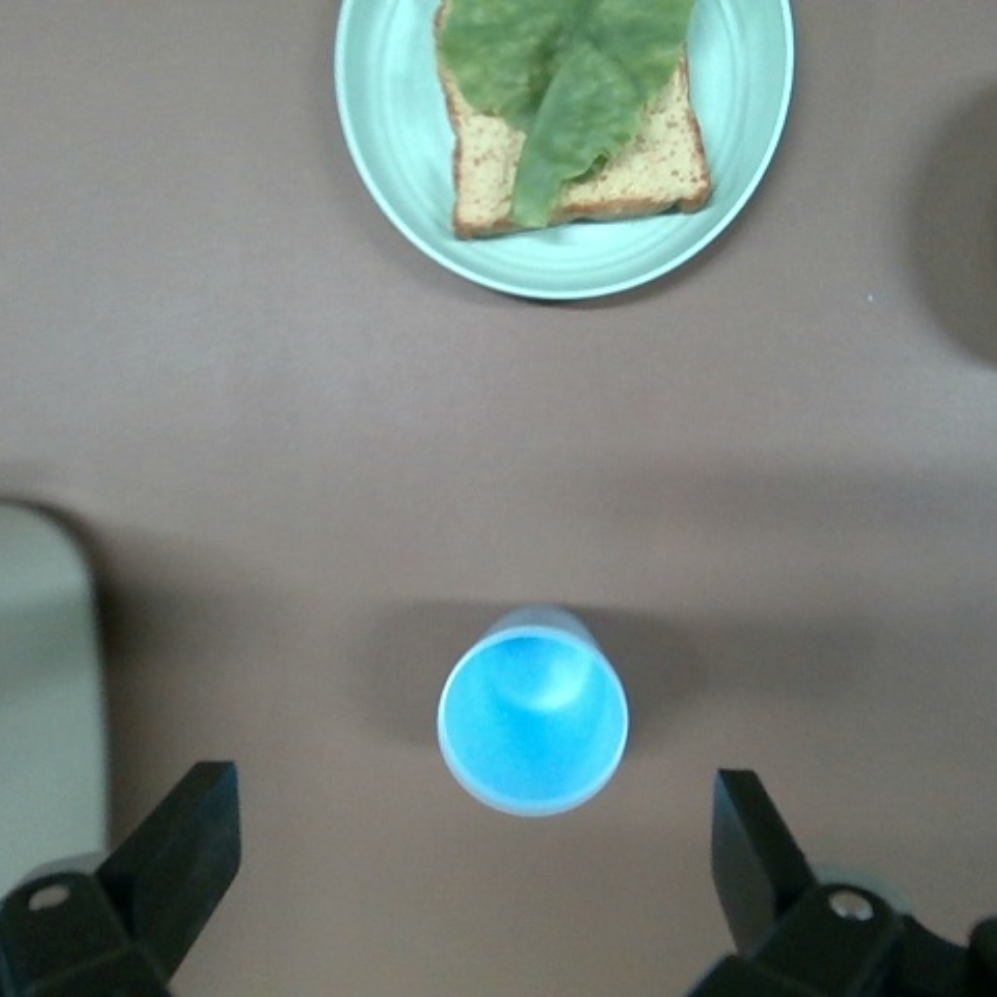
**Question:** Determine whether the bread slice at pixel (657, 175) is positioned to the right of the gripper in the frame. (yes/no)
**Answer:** yes

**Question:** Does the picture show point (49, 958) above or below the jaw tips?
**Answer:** below

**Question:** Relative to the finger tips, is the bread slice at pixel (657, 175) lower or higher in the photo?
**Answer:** higher

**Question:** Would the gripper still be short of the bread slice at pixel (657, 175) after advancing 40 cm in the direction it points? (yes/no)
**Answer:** no

